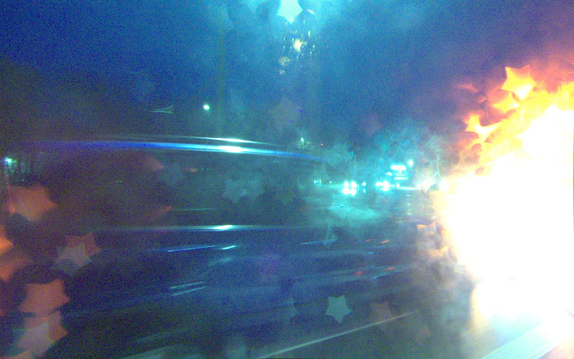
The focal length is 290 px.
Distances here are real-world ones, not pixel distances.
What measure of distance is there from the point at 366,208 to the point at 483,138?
33.4 m

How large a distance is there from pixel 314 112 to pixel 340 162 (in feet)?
11.5

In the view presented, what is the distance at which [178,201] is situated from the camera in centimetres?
170

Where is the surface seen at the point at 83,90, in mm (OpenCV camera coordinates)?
(-1107, -473, 1584)

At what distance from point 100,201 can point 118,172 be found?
182 mm

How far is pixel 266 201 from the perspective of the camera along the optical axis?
2.19m

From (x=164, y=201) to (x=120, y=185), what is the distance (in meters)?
0.24

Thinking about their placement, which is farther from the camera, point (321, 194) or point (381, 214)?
point (381, 214)

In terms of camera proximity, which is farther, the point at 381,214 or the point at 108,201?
the point at 381,214

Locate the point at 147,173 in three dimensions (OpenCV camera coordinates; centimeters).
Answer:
(-80, -5, 166)

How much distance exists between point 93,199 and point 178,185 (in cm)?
42

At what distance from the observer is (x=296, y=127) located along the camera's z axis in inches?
1287

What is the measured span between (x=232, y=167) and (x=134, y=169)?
54 cm

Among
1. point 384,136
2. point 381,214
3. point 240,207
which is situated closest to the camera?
point 381,214

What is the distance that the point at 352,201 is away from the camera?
2241 mm

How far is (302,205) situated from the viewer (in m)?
2.04

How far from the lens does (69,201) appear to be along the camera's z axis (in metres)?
1.49

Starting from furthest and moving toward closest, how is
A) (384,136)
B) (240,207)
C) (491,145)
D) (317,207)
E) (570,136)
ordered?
(384,136)
(491,145)
(570,136)
(240,207)
(317,207)

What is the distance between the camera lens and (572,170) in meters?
10.3

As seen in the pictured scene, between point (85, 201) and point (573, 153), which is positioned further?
point (573, 153)

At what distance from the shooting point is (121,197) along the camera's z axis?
1.60m

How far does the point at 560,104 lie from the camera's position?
34.8 ft

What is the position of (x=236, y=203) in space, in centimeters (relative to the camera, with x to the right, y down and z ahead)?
(-54, 22, 303)
